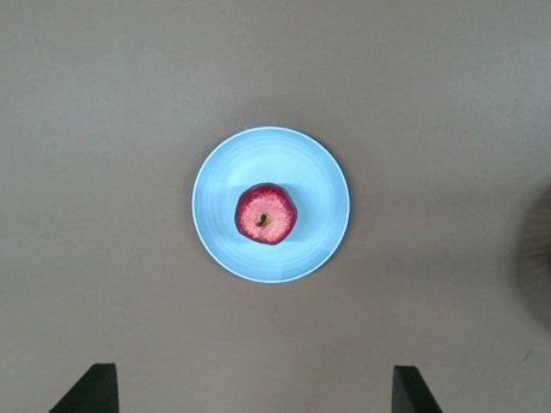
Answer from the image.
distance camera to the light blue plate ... 601mm.
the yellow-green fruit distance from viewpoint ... Not in the image.
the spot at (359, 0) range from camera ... 571mm.
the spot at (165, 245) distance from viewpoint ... 629mm.
